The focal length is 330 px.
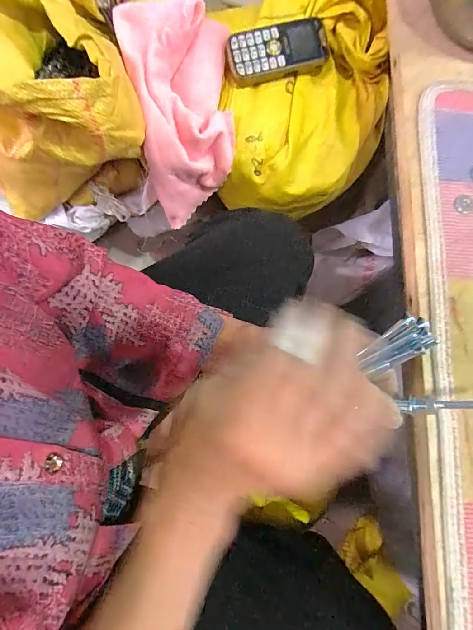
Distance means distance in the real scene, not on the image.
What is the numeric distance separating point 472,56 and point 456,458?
43.4 centimetres

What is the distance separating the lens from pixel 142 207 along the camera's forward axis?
54.5 cm

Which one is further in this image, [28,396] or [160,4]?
[160,4]

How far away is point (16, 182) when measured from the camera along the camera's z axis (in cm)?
46.0

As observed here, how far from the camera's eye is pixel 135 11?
1.268ft

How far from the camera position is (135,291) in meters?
0.316

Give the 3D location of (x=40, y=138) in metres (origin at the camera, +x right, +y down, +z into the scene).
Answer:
(-0.184, -0.163, 0.299)

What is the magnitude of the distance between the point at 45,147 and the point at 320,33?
371 millimetres

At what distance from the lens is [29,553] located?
0.194m

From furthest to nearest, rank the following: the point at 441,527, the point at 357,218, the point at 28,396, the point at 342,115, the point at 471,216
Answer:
the point at 357,218 > the point at 342,115 > the point at 471,216 > the point at 441,527 > the point at 28,396

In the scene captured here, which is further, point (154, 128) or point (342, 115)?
point (342, 115)

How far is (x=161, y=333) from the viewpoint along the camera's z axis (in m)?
0.299

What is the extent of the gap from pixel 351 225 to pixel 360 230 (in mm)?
19

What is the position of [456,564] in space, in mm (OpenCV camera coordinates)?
(179, 205, 274)

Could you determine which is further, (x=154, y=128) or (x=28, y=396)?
(x=154, y=128)

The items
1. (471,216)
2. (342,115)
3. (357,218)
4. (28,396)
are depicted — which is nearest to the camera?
(28,396)

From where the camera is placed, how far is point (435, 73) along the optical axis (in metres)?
0.386

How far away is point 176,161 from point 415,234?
0.964 feet

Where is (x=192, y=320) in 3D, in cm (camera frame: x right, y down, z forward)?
(-4.1, 0.6, 29.7)

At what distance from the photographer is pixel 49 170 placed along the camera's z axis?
0.446 meters

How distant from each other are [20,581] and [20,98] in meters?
0.339

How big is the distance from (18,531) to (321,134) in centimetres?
52.0

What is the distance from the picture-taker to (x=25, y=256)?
0.255 metres
